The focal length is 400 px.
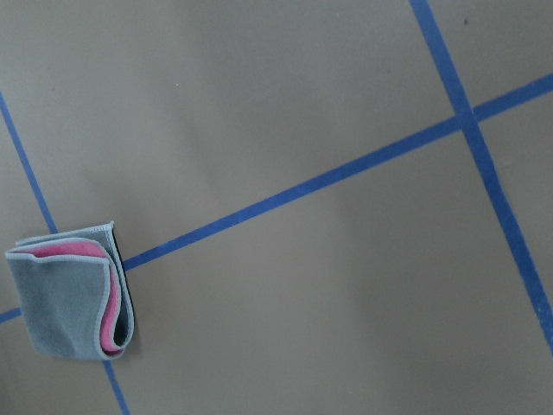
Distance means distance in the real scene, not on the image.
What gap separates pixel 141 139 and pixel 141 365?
22.3 cm

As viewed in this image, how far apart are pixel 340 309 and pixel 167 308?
167mm

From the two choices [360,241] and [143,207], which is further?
[143,207]

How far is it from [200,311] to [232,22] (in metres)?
0.250

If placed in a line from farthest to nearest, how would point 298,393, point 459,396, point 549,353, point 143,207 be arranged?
point 143,207, point 298,393, point 459,396, point 549,353

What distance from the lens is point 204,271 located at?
35.9 cm

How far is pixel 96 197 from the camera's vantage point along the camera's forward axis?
39.4cm

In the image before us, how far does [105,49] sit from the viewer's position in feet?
1.203

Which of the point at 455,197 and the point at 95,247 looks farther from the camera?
the point at 95,247

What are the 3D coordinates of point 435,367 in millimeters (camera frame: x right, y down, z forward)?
(118, 121, 297)

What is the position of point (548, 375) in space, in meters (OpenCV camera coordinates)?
(0.185, 0.116, 0.270)

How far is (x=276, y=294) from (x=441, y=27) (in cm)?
23.4

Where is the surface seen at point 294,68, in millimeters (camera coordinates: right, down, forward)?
(13, -105, 306)

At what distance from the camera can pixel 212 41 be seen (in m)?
0.328

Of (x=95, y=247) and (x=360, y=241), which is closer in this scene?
(x=360, y=241)

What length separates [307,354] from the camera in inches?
13.09

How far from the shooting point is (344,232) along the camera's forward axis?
1.011 ft

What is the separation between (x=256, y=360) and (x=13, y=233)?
31.1 cm

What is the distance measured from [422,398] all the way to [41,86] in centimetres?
44.9

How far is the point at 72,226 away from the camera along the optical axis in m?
0.412

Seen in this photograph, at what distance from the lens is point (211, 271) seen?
356mm

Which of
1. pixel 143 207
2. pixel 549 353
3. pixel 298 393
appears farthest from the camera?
pixel 143 207

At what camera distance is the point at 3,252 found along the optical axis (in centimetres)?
45.5
